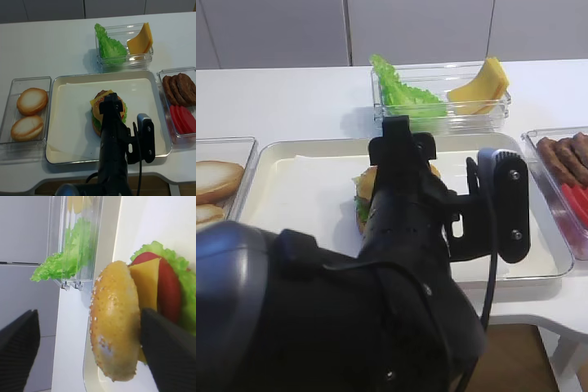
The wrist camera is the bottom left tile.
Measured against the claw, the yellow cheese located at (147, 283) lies right.
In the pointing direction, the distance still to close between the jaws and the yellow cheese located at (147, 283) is 4.9 centimetres.
